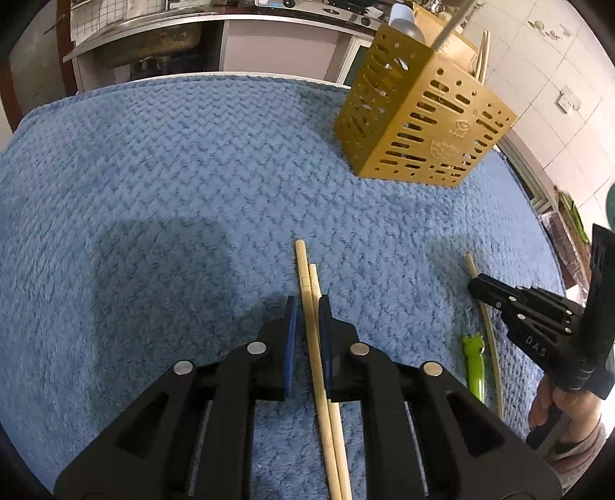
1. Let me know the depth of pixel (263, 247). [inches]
Maybe 5.7 in.
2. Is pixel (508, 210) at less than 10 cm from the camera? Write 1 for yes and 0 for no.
0
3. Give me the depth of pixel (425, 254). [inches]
Pixel (425, 254) sits about 7.1 in away.
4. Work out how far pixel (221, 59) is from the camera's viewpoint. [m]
0.669 m, roughly.
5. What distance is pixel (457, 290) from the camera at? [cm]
I'd say 17.3 cm.
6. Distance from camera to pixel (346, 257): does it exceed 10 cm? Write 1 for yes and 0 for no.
1
